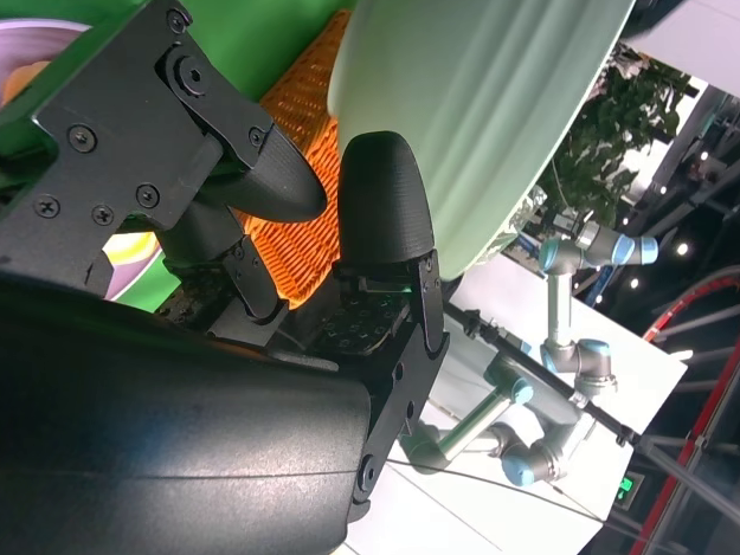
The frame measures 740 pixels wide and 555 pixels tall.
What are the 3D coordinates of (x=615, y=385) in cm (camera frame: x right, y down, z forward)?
(82.6, 36.3, 152.0)

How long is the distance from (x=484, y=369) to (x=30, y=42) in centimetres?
153.3

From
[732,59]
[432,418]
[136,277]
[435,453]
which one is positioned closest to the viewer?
[136,277]

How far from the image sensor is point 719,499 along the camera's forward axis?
2.813ft

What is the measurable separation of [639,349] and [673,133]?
3298mm

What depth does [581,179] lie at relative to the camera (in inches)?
159.51

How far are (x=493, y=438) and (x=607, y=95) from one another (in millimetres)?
3352

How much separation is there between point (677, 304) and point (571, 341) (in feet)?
13.077

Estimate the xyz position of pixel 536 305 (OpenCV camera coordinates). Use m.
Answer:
(0.737, 0.126, 2.010)

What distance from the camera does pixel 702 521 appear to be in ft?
9.548

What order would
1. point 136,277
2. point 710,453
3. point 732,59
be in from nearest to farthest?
point 136,277
point 732,59
point 710,453

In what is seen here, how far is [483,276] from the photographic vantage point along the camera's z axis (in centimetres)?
204.6

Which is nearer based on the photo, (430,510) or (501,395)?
(501,395)

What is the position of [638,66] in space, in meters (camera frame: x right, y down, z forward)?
(1.765, -1.385, 2.936)

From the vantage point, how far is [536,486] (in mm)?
1706

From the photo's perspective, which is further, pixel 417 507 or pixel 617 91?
pixel 617 91

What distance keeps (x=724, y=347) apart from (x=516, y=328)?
361.6 cm

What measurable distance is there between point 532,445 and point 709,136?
16.483 ft

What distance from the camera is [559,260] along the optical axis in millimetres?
1479

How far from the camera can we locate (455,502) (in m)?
1.747

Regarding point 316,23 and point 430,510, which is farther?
point 430,510

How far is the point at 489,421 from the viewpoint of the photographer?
4.568ft

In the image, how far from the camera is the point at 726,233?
14.995 ft
